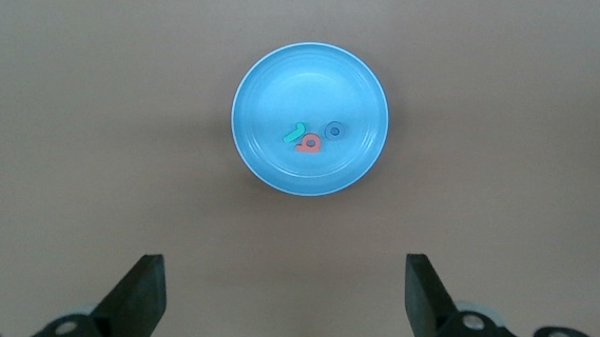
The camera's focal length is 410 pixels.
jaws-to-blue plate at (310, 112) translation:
Right by 0.3 inches, up by 1.0 inches, forward by 14.6 inches
